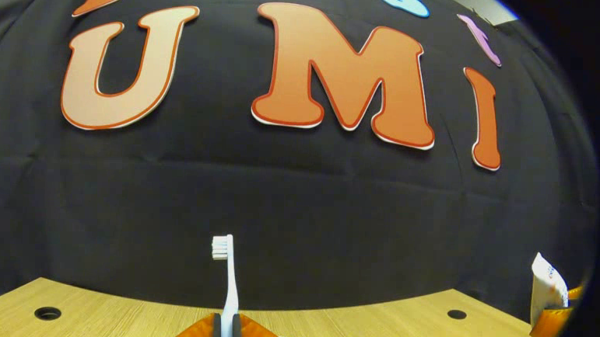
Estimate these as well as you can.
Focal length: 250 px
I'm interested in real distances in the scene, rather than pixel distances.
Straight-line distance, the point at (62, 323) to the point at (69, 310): 2.1 inches.
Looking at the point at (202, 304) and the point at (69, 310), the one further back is the point at (202, 304).
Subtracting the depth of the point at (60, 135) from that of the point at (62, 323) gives -6.2 inches.
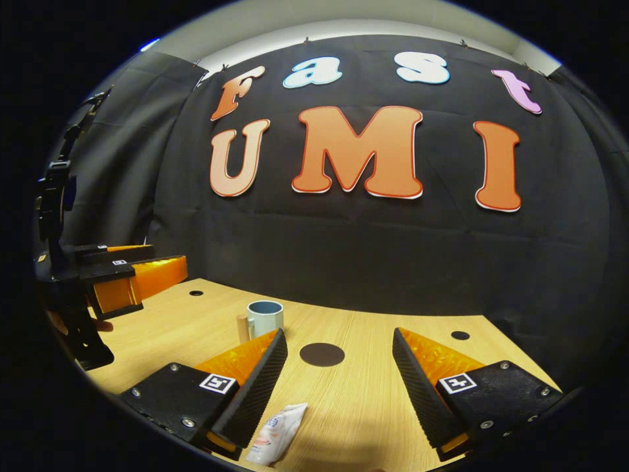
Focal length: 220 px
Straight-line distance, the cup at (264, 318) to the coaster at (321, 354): 5.5 inches.
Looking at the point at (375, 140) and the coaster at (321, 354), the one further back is the point at (375, 140).
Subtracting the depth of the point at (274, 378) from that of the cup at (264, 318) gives 10.2 inches.
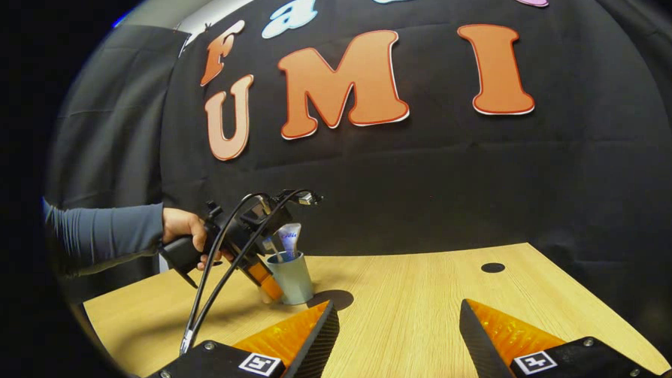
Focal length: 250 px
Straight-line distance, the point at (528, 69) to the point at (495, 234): 18.8 inches.
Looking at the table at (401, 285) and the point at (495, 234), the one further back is the point at (495, 234).
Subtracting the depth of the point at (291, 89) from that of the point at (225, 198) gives 7.8 inches.
